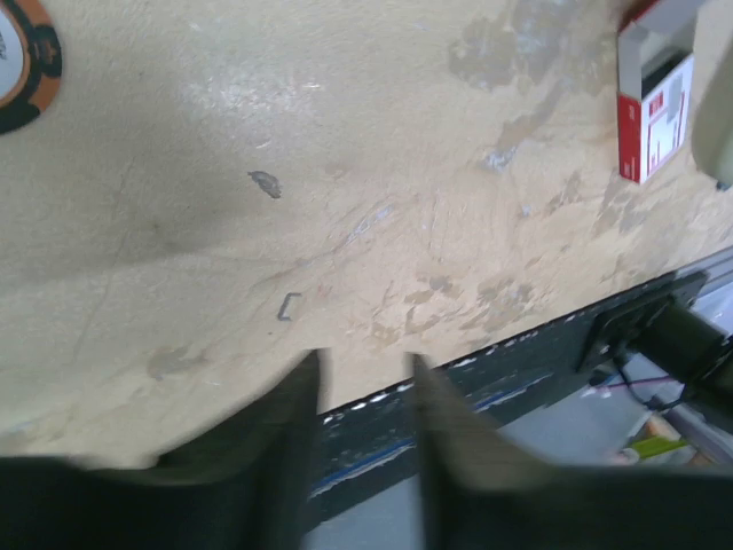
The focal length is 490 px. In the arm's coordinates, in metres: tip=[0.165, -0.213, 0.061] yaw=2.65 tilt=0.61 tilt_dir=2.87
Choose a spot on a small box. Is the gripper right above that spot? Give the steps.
Small box: at (656, 37)
Spot straight below the gripper: (282, 257)
Offset right in the picture ~ 0.186 m
Offset up in the picture ~ 0.055 m
Picture right, in the arm's axes = (cos(yaw), sin(yaw)) = (cos(2.65), sin(2.65)) = (-0.882, 0.472)
Picture up, in the arm's axes = (-sin(yaw), cos(yaw)) = (-0.472, -0.882)
Move = offset right * picture right + offset up * picture up = 0.186 * (-0.882, 0.472) + 0.055 * (-0.472, -0.882) = (-0.190, 0.039) m
Target = tip + move = (0.165, -0.213) + (-0.190, 0.039) = (-0.025, -0.174) m
Length of the move = sqrt((-0.190)**2 + 0.039**2) = 0.194 m
Lined up (within 0.02 m)? 0.194 >= 0.02, so no
